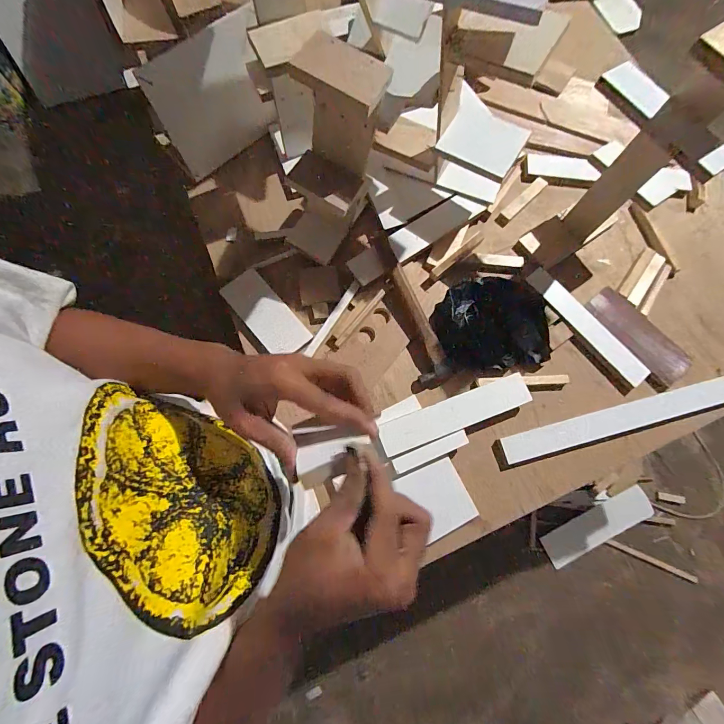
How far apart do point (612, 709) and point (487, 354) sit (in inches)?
54.49

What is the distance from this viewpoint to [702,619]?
1288 mm

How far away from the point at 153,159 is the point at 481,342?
78.2cm

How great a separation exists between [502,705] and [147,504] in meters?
1.487

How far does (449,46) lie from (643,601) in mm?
1850

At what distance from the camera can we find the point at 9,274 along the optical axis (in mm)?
297

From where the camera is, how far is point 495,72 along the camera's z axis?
0.885 metres

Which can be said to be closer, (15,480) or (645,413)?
(15,480)

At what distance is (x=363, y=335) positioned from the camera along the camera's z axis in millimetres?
721

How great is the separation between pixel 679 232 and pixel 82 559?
117.3 centimetres

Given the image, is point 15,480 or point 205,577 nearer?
point 15,480

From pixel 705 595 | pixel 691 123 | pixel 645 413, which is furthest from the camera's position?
pixel 705 595

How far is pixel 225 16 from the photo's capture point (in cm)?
64.1

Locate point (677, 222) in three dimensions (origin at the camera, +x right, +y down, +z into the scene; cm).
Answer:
(73.4, -32.6, 83.7)

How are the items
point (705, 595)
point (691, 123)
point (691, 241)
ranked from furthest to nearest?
point (705, 595)
point (691, 241)
point (691, 123)

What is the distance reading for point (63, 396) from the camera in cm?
24.7

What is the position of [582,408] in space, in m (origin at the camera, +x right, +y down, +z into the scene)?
(0.422, 0.090, 0.687)

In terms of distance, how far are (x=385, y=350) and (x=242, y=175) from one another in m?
0.535

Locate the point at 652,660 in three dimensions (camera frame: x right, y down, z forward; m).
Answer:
(1.021, 1.049, 1.264)

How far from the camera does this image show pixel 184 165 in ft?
2.623

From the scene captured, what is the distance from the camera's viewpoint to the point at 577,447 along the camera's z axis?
671 mm

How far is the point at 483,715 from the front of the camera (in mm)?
1154

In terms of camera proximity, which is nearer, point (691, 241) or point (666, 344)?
point (666, 344)
